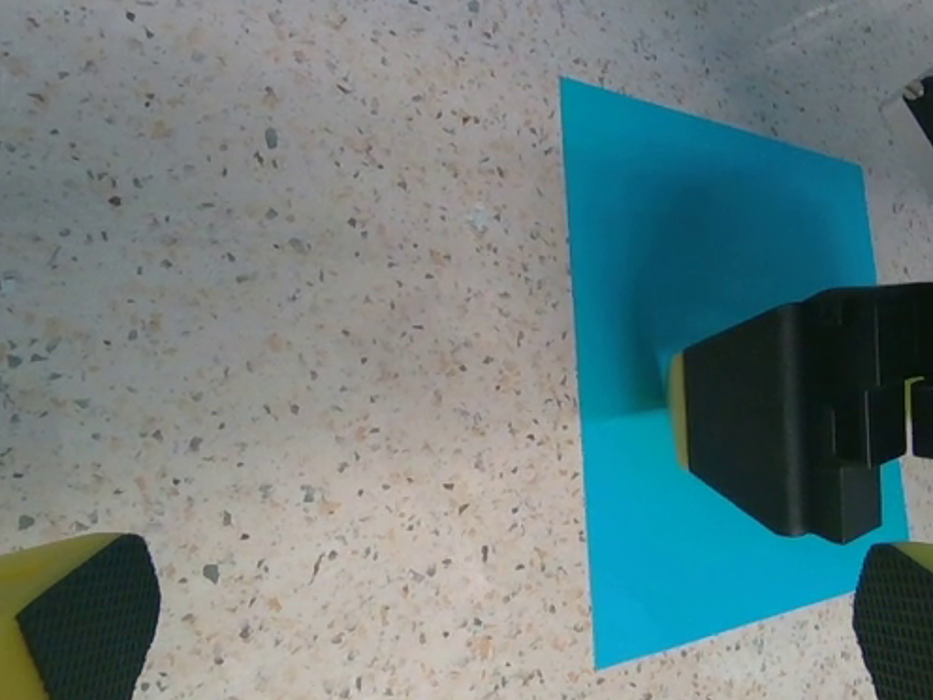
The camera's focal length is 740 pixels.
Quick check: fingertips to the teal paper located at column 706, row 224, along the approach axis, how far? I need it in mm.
Something like 197 mm.
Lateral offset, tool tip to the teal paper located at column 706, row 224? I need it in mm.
About 76 mm right.
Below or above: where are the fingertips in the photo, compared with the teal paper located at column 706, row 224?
In the photo, the fingertips are below the teal paper located at column 706, row 224.
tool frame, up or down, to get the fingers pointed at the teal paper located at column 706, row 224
Shift down.
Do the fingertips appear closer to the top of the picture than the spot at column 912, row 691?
Yes.
